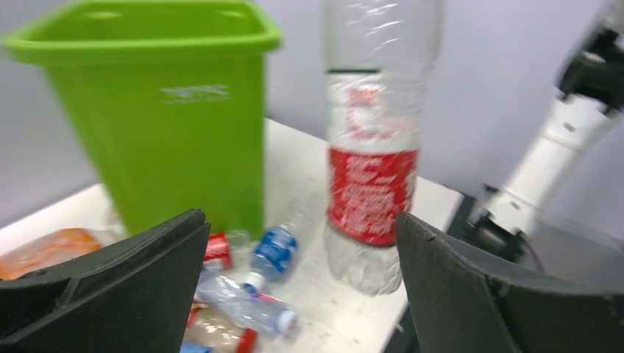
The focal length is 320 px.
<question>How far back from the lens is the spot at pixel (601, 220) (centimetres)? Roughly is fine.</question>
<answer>67 centimetres.</answer>
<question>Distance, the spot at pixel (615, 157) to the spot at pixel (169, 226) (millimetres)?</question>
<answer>806 millimetres.</answer>
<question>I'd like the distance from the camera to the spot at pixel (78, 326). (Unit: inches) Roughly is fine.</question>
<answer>3 inches.</answer>
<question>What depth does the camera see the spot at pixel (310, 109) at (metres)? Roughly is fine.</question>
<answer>0.99 metres.</answer>
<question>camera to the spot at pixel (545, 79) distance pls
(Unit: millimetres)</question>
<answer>609 millimetres.</answer>
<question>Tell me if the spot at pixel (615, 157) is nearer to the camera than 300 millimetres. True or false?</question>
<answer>False.</answer>
